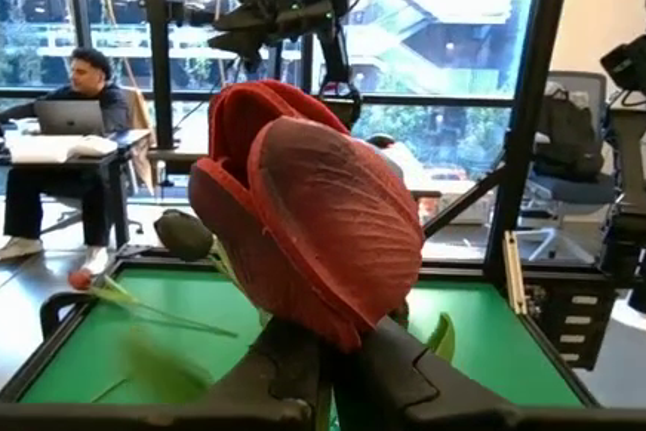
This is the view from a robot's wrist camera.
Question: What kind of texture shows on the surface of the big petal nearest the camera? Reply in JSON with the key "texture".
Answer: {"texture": "fine ridged veins"}

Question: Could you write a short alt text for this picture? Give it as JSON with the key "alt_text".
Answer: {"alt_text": "A robot gripper holds a dark red artificial-looking flower above a green work surface, with a person at a laptop in the background."}

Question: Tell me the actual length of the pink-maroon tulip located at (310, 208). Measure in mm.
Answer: 50

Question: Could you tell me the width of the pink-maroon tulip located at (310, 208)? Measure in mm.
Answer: 36

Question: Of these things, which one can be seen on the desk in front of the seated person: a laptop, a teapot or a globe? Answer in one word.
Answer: Laptop

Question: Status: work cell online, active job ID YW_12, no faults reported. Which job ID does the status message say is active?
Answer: YW_12

